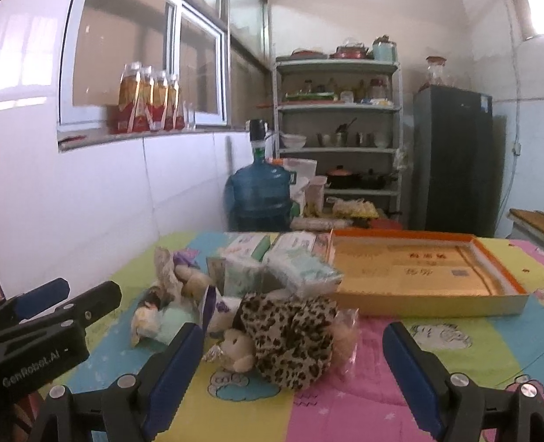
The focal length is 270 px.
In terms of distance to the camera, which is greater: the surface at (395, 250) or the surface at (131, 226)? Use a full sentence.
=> For the surface at (395, 250) versus the surface at (131, 226), the deeper object is the surface at (131, 226).
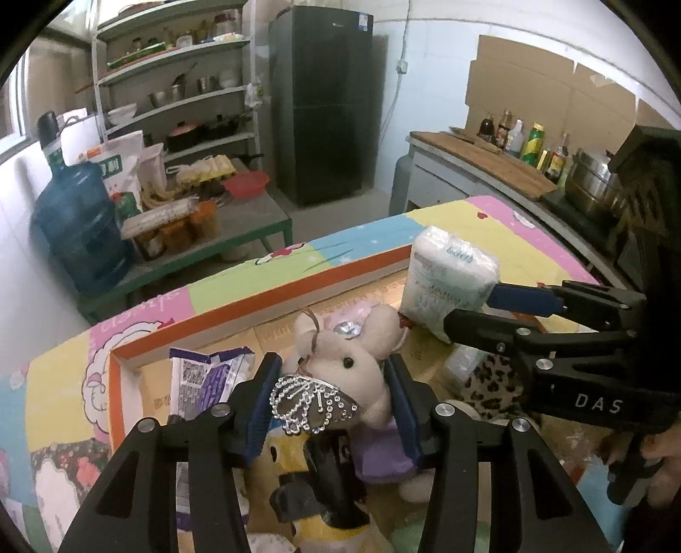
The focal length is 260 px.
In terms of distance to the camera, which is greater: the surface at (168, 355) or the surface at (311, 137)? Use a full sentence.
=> For the surface at (168, 355) versus the surface at (311, 137), the deeper object is the surface at (311, 137).
